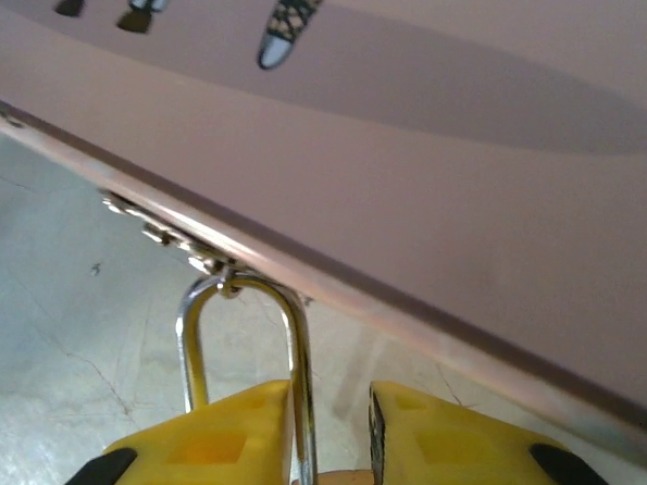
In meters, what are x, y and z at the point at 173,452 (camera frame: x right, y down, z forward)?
(-0.023, 0.032, 0.064)

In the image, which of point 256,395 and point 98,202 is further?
point 98,202

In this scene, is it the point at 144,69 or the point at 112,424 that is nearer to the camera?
the point at 144,69

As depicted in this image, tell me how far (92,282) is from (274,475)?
126 mm

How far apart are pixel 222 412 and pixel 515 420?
0.235ft

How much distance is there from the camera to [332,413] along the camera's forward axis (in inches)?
4.69

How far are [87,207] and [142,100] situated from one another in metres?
0.141

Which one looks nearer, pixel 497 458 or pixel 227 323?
pixel 497 458

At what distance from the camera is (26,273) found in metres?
0.176

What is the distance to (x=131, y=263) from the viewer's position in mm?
157

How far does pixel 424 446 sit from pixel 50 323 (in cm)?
15.5

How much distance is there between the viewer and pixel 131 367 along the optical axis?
0.483 ft

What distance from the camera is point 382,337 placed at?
0.119 meters

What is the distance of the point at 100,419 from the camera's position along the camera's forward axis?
14.7 cm

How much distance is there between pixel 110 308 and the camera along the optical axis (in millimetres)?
156

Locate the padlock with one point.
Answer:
[298, 355]

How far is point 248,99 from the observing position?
0.154 ft

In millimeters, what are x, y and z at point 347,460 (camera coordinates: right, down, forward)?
(6, 59, 115)
